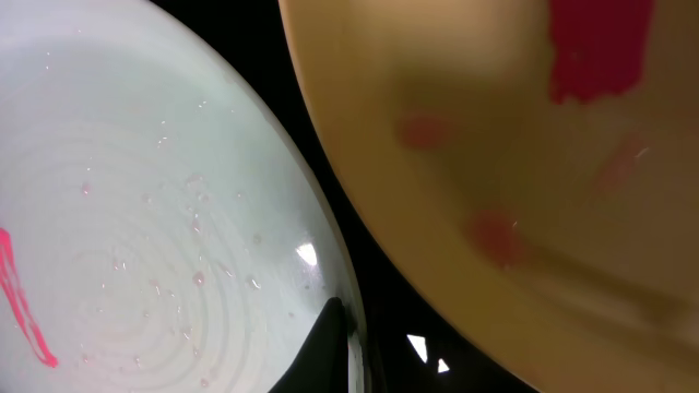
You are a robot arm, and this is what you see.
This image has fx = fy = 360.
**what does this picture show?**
A gripper's dark tips at the rim of a white plate with pink marks, next to a yellow-orange plate with red smears.

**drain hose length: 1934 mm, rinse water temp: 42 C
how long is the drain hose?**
The drain hose is 1934 mm long.

**Depth ordering question: the point at (441, 111) in front of the point at (154, 214) relative to the camera? True or false?**
true

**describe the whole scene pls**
Close-up of two round dishes on a very dark surface, a white one on the left and a yellow-orange one on the right. Both have red or pink marks, and the white one has small droplets on it. Dark gripper tips show at the bottom edge, by the rim of the white dish.

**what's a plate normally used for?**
Serving or eating food.

